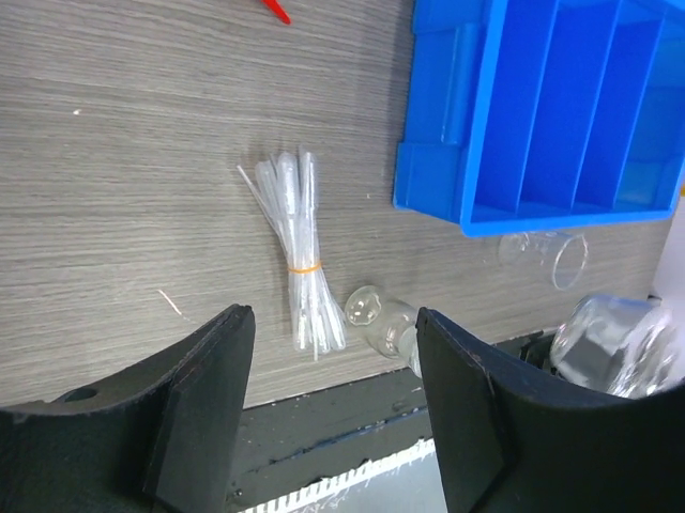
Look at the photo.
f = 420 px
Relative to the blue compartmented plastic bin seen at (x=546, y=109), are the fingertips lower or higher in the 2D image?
The fingertips are lower in the 2D image.

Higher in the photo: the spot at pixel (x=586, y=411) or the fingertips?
In the photo, the fingertips appear higher than the spot at pixel (x=586, y=411).

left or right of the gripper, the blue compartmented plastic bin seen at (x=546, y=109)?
I'd say right.

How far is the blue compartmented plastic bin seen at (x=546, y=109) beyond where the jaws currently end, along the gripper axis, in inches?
11.4 inches along the approach axis.

